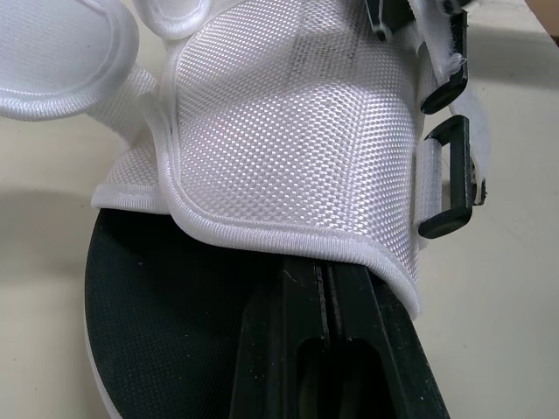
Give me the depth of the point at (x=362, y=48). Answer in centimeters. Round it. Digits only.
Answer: 10
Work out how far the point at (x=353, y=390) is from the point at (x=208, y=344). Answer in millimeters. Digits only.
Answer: 44
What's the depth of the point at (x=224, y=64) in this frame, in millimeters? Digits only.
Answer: 106
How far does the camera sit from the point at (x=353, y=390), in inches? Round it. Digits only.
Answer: 2
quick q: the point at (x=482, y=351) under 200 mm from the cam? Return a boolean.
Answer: True
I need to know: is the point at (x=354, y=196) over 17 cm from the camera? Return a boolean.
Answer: False
